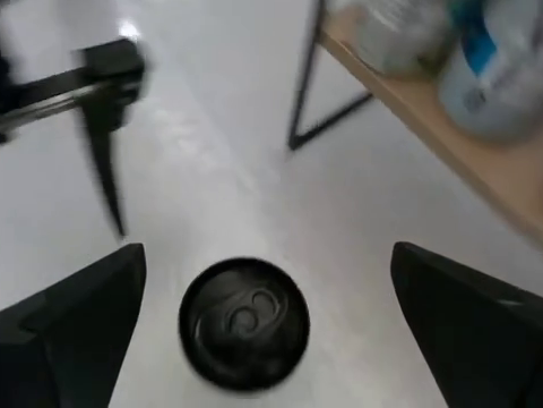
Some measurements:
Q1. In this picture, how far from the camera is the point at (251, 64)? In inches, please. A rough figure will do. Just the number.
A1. 16

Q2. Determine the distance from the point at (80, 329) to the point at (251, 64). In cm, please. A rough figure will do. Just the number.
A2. 39

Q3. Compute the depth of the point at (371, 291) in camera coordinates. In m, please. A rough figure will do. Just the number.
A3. 0.32

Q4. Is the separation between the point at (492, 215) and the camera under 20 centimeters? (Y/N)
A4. N.

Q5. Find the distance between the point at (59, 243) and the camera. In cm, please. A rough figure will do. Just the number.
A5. 32

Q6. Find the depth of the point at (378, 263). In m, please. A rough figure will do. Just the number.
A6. 0.33

